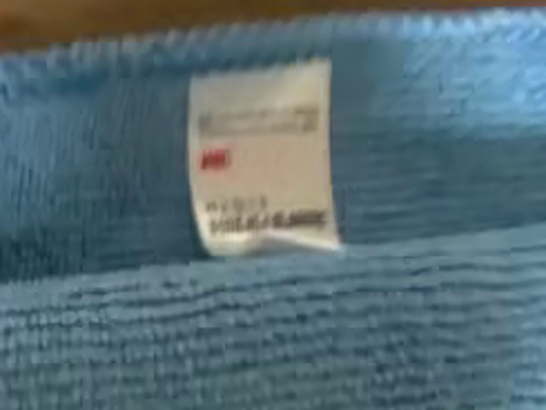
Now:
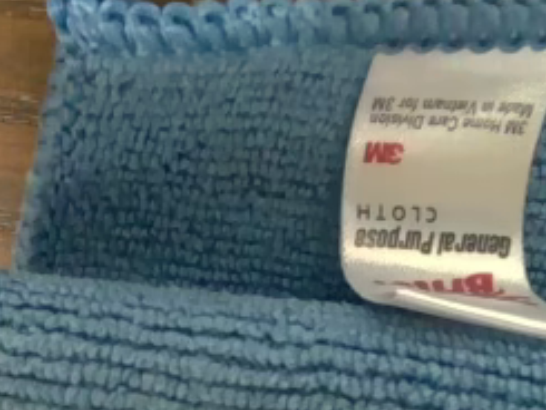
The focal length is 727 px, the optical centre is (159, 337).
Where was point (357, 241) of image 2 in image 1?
moved
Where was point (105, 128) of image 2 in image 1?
moved
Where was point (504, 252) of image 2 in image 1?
moved
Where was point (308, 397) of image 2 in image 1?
moved
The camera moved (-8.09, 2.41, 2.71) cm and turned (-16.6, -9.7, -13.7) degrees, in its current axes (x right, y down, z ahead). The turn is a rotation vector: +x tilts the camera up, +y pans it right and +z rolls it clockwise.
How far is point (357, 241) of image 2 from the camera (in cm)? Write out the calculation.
In image 1: it moved, so can't triangulate
Depth by eye ~ 7.8 cm
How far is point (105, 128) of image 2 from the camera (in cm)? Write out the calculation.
In image 1: it moved, so can't triangulate
Depth by eye ~ 8.2 cm
